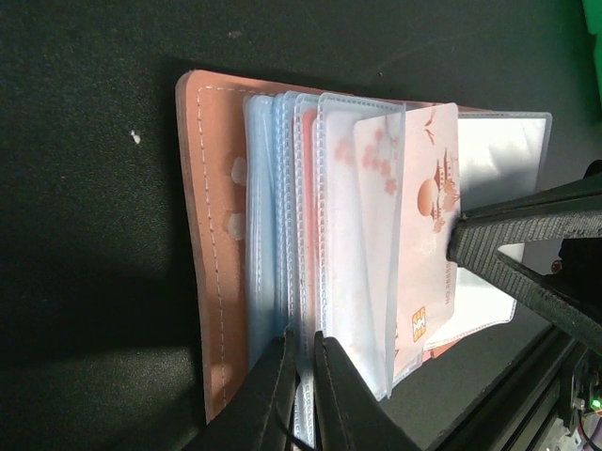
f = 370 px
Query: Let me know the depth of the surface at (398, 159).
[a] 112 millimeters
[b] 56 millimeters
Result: [a]
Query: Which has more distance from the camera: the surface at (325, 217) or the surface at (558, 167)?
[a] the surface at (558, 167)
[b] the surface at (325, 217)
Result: [a]
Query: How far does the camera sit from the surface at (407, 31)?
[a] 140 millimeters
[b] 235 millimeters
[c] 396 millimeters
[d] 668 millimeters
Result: [a]
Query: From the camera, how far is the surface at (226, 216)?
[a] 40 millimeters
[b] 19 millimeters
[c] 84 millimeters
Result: [c]
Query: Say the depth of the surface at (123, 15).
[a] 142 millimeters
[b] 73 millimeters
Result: [b]
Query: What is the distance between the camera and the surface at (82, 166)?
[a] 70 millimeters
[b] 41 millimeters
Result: [a]
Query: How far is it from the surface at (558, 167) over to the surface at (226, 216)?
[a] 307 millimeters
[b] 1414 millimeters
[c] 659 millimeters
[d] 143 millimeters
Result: [a]
